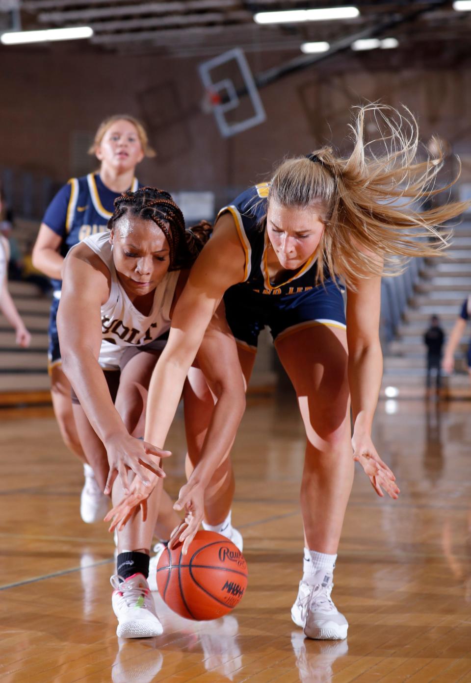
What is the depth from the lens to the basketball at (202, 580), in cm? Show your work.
Edges: (156, 575), (247, 575)
Physical size across the line of sight ≈ 26.2 cm
Apparent size = 247 - 156 = 91 px
Focal length ≈ 810 px
Distance from the camera = focal length × physical size / apparent size = 810 × 26.2 / 91 = 233.2 cm
